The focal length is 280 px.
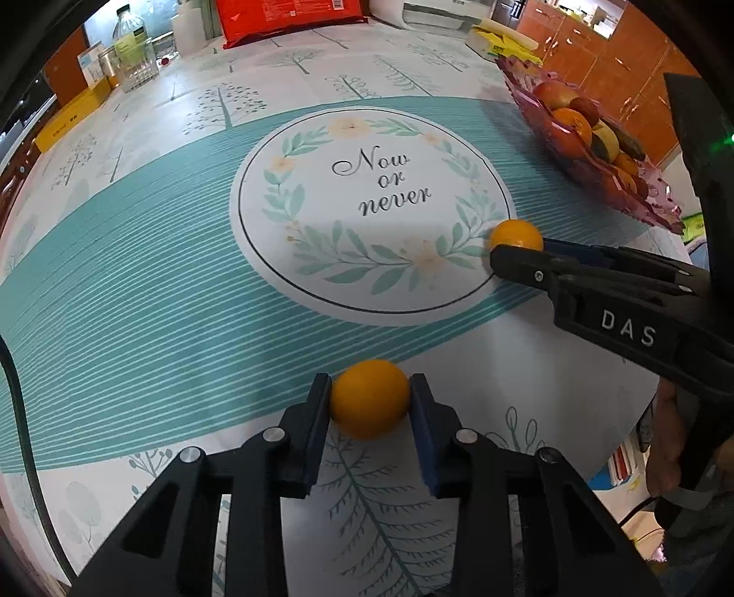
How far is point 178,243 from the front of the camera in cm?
14.4

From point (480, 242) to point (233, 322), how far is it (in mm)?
152

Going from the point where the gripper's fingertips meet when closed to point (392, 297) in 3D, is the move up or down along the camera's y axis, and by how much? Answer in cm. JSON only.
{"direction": "up", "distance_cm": 4.2}

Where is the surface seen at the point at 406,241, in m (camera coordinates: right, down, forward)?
(0.024, -0.040, 0.159)

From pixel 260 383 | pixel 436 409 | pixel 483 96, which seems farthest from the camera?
pixel 483 96

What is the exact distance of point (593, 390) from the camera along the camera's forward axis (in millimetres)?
139

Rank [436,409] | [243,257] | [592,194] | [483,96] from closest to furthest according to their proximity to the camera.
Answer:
[436,409]
[243,257]
[592,194]
[483,96]

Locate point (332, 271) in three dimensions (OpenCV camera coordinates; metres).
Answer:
(-0.017, -0.021, 0.148)

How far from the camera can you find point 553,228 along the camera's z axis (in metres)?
0.181

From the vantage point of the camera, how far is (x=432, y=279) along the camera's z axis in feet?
0.500

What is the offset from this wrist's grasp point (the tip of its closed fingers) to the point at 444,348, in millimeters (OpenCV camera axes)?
(41, -16, 9)

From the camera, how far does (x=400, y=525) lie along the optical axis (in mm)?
107

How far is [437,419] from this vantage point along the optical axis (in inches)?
3.39

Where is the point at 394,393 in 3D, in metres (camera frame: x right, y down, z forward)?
(0.011, 0.031, 0.104)

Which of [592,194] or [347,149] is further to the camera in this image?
[592,194]

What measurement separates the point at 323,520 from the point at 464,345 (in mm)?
114

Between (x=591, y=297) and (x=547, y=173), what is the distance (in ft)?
0.719

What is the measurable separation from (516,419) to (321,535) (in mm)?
117

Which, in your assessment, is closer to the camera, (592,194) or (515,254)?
(515,254)

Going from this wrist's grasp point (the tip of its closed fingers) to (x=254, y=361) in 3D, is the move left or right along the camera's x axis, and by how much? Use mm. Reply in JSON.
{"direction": "left", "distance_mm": 53}

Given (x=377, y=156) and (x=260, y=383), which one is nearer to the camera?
(x=260, y=383)

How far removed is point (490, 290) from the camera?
154mm

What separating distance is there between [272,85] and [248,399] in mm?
299

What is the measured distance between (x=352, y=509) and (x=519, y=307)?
0.144 metres

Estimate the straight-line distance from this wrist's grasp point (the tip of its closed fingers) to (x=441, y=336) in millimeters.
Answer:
46

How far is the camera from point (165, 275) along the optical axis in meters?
0.137

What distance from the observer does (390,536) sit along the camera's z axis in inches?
4.12
